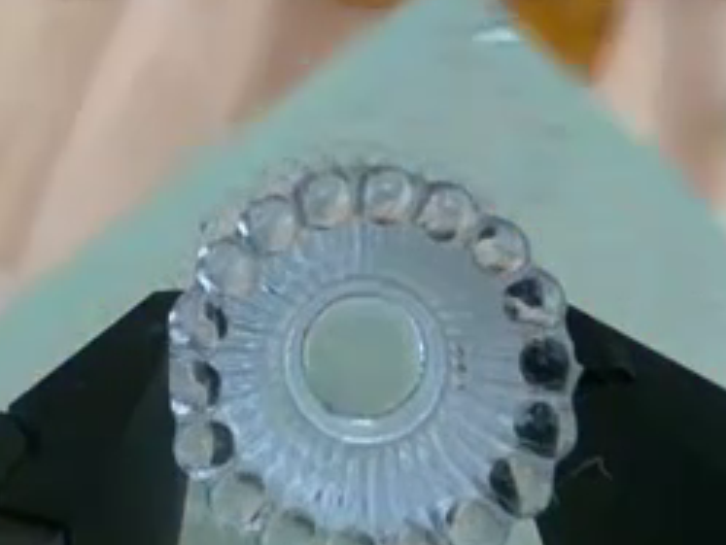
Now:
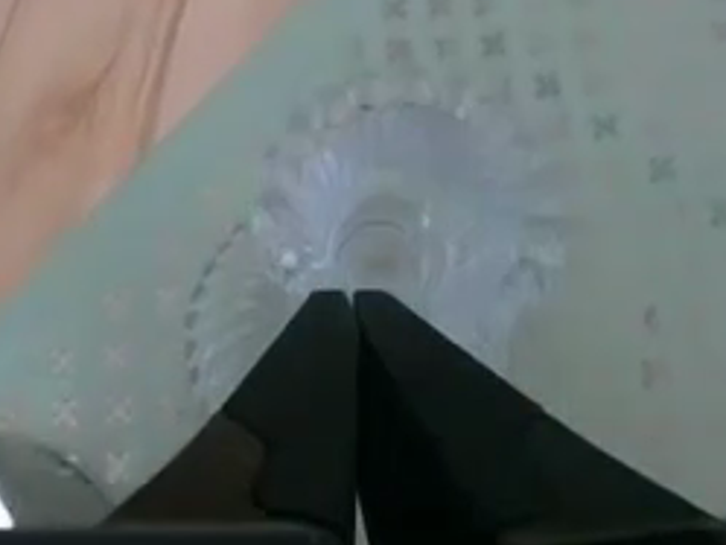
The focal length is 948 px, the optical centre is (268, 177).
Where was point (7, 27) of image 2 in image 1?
out of view
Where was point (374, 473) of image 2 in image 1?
on the gripper
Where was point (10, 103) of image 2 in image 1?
out of view
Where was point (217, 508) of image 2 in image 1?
on the gripper
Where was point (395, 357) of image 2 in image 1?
on the gripper
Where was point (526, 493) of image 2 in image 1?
on the gripper
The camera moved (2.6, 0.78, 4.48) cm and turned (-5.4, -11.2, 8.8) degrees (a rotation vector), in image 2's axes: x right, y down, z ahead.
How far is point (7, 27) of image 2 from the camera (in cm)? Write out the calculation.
Match in image 1: out of view, so can't triangulate
Depth by eye ≈ 41.9 cm
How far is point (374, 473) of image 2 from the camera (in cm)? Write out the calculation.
Match in image 1: it moves with the camera, so can't triangulate
Depth by eye ≈ 8.8 cm
